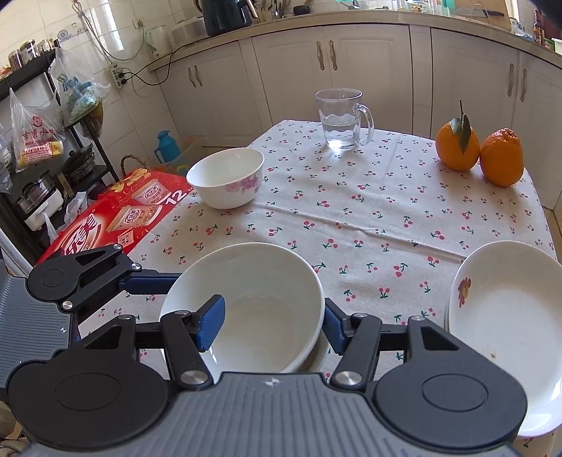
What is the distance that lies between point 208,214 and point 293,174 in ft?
0.469

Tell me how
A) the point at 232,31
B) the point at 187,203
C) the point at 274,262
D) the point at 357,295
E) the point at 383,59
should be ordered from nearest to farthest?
the point at 274,262 → the point at 357,295 → the point at 187,203 → the point at 383,59 → the point at 232,31

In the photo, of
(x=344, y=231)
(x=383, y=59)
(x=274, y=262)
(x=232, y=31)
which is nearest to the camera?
(x=274, y=262)

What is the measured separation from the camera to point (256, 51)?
1.052 metres

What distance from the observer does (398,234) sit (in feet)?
0.894

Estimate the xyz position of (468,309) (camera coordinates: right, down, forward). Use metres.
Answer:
(0.167, 0.057, 0.171)

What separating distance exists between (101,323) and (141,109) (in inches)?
67.17

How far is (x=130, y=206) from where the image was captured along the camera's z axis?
0.505m

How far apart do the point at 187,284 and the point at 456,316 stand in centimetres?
20.1

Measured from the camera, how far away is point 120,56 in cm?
115.8

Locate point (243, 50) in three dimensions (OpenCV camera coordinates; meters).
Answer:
(-0.145, -0.974, 1.073)

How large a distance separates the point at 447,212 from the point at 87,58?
1850mm

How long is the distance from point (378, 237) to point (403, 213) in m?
0.055

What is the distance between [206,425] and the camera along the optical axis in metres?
0.039

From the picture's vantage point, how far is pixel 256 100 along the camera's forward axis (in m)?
1.289

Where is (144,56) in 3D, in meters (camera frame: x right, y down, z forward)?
(-0.871, -1.258, 1.296)

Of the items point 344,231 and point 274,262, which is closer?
point 274,262

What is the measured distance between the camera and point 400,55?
2.469 feet

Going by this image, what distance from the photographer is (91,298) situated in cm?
13.7

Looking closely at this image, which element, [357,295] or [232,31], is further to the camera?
[232,31]

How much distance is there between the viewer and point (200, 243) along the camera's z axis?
328 mm

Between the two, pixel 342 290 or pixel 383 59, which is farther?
pixel 383 59

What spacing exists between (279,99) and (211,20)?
61.1cm
